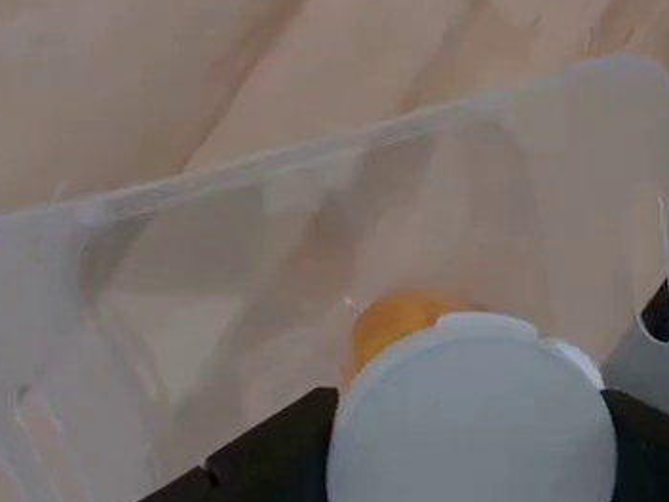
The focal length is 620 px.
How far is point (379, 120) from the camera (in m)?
0.237
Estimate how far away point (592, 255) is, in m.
0.285
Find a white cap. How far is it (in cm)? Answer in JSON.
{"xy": [470, 464], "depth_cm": 9.8}
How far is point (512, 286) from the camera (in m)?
0.273
